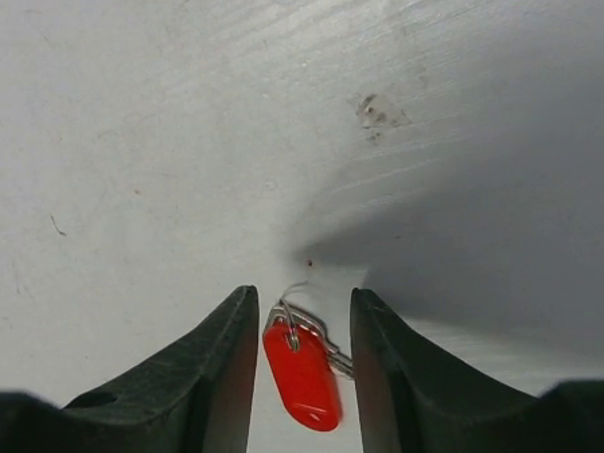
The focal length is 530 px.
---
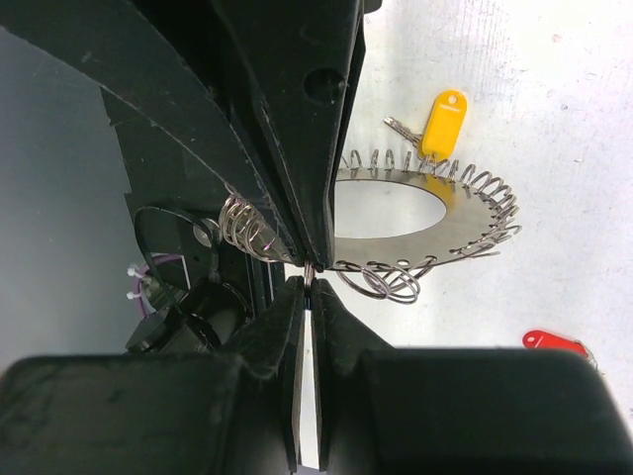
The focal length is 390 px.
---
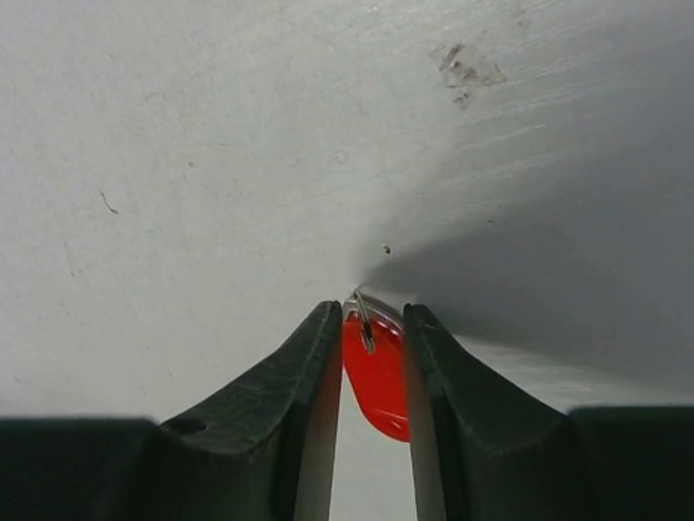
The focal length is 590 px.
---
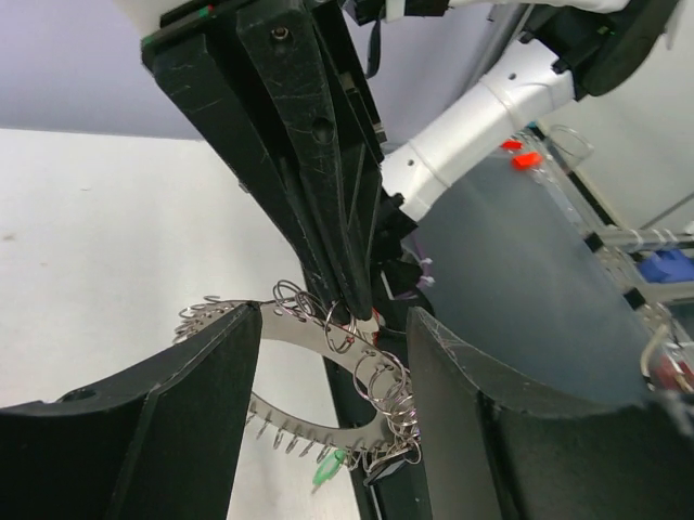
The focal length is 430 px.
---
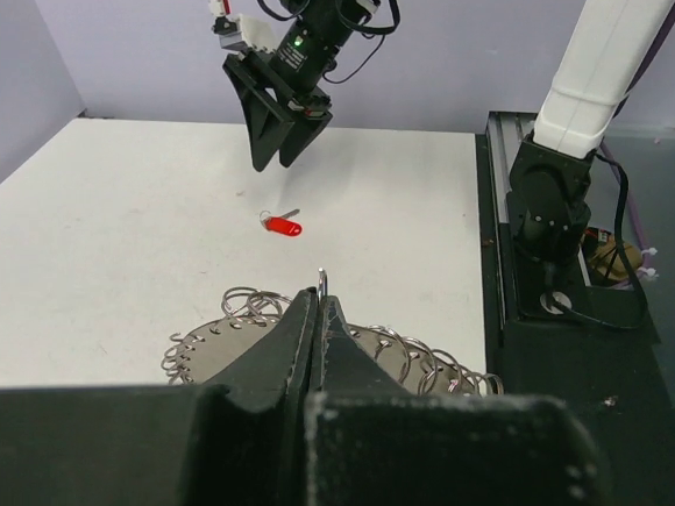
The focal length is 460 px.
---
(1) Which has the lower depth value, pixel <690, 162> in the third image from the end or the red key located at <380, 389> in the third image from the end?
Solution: Pixel <690, 162> in the third image from the end
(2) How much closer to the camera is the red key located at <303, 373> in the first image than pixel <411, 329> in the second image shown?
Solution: 18.4 centimeters
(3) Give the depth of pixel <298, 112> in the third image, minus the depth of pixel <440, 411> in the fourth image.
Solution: 4.3 centimeters
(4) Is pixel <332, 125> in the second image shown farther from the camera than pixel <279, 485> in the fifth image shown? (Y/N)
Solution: Y
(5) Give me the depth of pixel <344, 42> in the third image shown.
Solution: 11.8 centimeters
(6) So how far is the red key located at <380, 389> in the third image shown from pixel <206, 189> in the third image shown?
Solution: 7.7 centimeters
